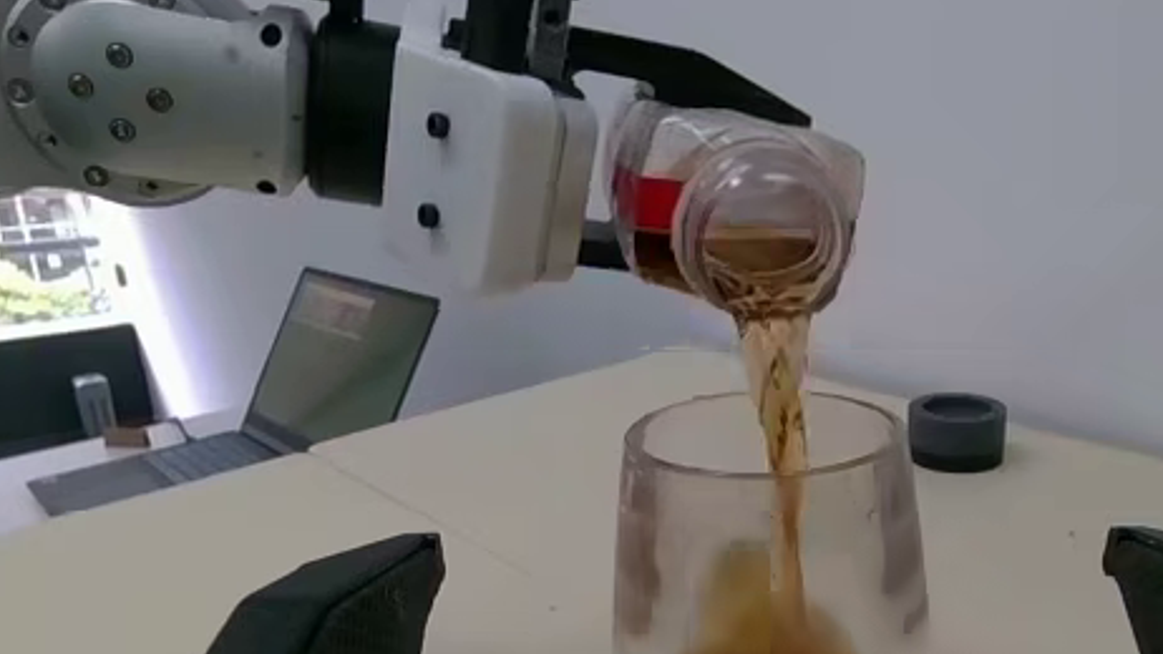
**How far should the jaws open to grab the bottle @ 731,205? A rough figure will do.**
4 cm, roughly.

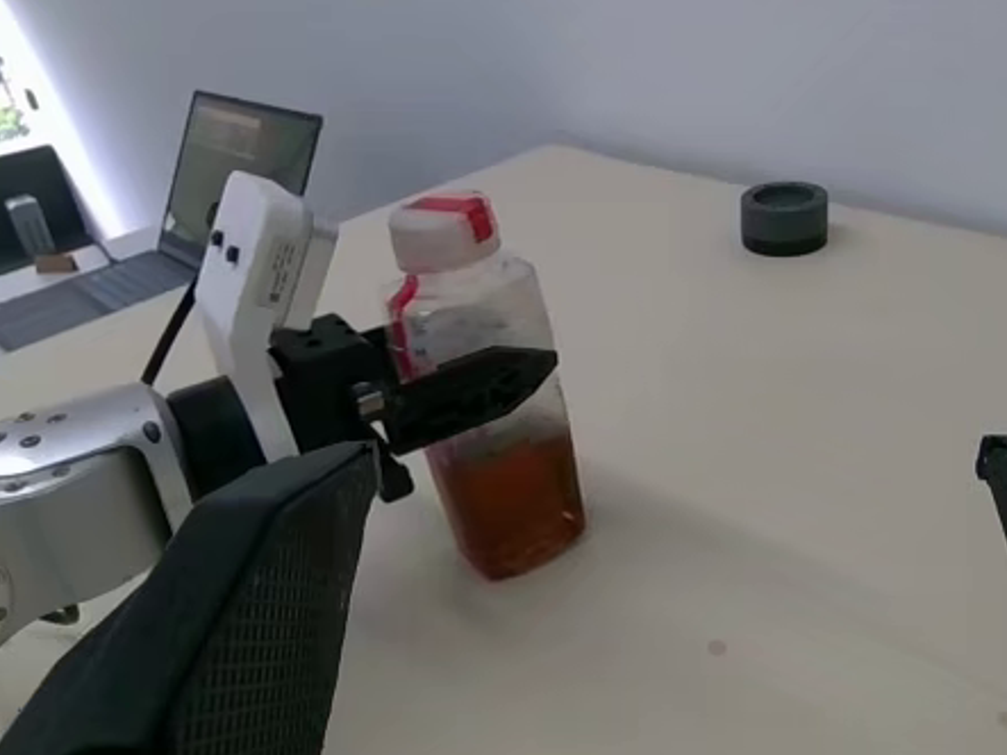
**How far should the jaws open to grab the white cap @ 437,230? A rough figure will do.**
4 cm, roughly.

